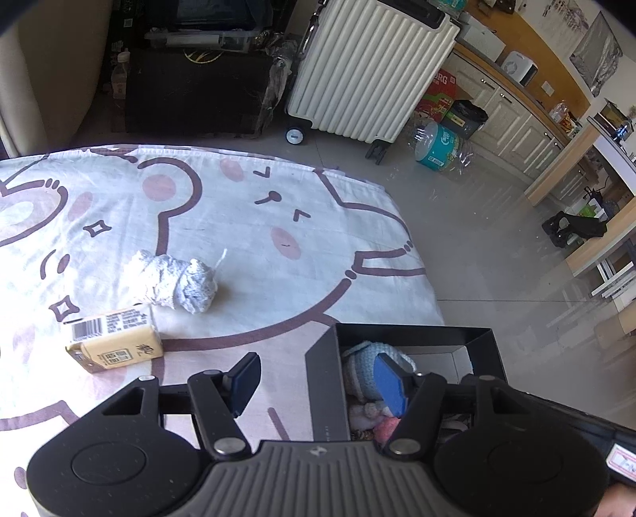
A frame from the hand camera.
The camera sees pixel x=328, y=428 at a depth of 0.208 m.
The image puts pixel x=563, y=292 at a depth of 1.020 m.
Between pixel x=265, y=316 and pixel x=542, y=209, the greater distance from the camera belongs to pixel x=542, y=209.
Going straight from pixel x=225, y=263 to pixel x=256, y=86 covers 0.532 m.
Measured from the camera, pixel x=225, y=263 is 0.295 m away.
